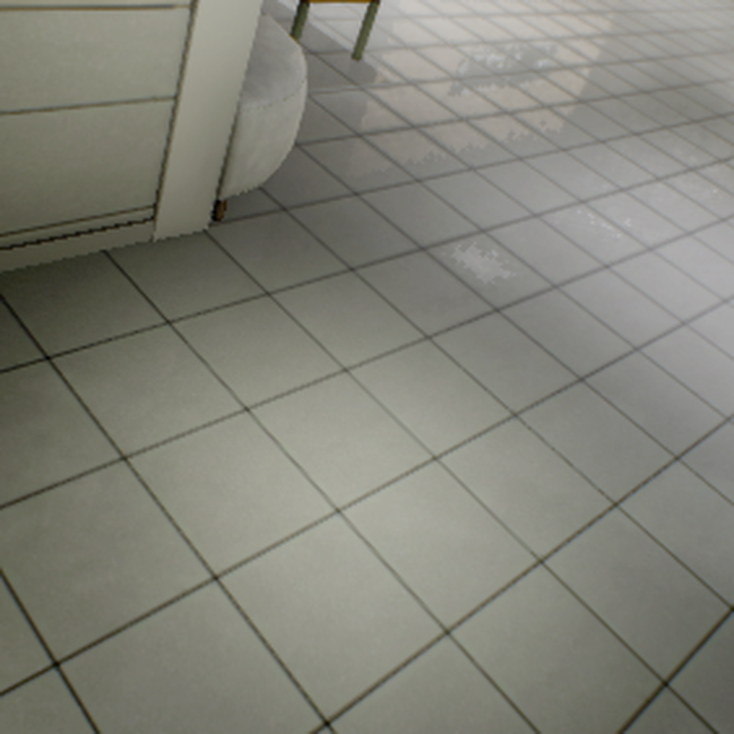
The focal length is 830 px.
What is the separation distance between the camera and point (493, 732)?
7.65 ft

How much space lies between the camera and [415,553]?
2700 millimetres

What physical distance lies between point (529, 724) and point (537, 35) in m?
6.64

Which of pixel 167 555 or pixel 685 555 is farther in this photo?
pixel 685 555

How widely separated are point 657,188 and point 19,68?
436 centimetres

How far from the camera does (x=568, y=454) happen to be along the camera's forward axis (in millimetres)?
3329

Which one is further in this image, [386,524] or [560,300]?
[560,300]

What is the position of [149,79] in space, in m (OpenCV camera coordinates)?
(-0.80, -1.04, 2.94)

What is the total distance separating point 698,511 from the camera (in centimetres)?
333

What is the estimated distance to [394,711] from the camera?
2.27 m

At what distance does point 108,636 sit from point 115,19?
1.95 m

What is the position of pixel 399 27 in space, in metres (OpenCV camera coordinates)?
(0.23, -2.69, 6.60)

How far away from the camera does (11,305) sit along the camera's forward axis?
2906mm

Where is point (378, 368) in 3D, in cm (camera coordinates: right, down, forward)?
(3, 0, 334)

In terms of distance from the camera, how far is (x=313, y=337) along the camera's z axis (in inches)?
132

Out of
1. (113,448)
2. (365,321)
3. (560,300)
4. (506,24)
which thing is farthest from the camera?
(506,24)

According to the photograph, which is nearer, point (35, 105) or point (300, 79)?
point (35, 105)

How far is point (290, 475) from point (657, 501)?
1.46 m

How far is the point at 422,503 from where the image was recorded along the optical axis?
2.87m

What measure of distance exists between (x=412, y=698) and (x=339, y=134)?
338 centimetres

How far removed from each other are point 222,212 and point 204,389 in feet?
3.68

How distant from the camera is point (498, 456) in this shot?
318cm

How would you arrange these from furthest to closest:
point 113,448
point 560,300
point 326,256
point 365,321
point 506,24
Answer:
point 506,24 > point 560,300 > point 326,256 > point 365,321 > point 113,448
